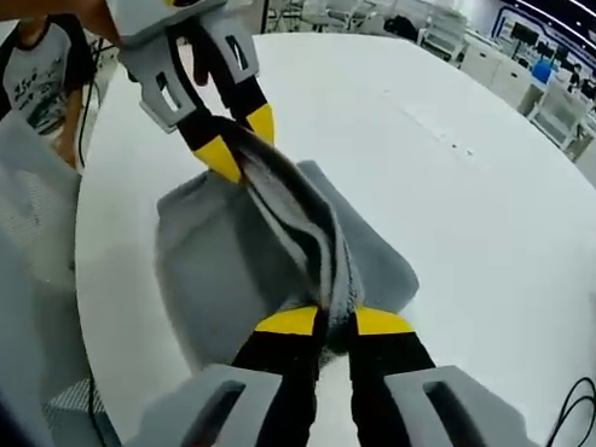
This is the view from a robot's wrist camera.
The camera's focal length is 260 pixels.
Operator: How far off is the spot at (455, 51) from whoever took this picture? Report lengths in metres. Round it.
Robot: 1.81
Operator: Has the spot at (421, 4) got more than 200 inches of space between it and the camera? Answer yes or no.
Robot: no
